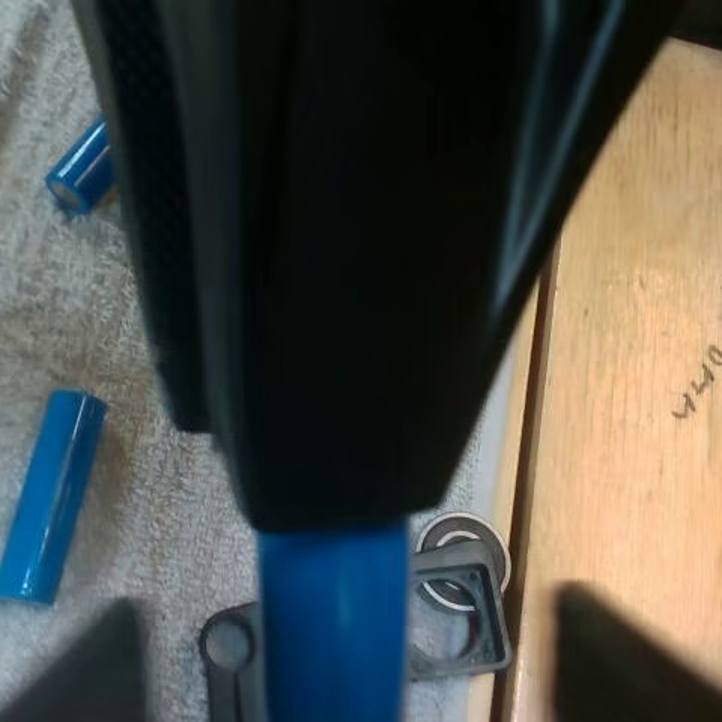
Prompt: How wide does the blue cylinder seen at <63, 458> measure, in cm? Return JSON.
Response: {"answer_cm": 1.8}

